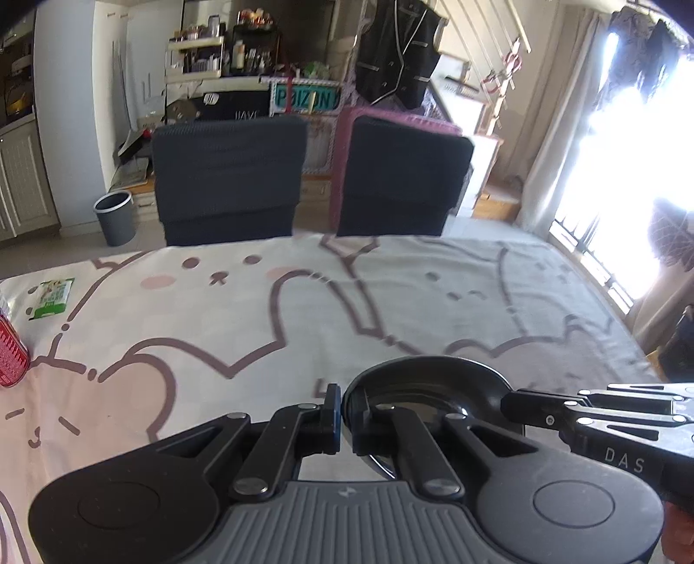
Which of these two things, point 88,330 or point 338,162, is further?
point 338,162

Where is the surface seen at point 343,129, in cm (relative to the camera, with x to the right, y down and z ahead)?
(-1.0, -101.3, 154.2)

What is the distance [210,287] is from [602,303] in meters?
0.718

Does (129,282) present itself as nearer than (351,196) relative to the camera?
Yes

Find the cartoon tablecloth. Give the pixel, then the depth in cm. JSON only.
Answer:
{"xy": [260, 311], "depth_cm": 37.0}

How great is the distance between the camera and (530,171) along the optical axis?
2.246 meters

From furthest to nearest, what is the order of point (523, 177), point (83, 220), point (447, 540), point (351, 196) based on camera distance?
1. point (523, 177)
2. point (83, 220)
3. point (351, 196)
4. point (447, 540)

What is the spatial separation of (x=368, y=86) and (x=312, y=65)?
0.369m

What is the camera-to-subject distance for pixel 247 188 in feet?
2.458

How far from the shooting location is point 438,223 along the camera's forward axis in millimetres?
1046

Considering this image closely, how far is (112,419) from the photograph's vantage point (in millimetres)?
243

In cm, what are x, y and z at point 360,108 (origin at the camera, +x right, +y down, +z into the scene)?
(8.0, -110.9, 146.8)

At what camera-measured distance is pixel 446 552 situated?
41 mm

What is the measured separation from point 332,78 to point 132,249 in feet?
4.944

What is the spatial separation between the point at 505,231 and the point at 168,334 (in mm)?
2629

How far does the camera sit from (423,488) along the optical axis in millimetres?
58

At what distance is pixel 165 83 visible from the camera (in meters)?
1.226

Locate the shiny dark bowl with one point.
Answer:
(425, 386)

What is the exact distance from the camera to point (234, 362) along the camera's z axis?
1.039 ft
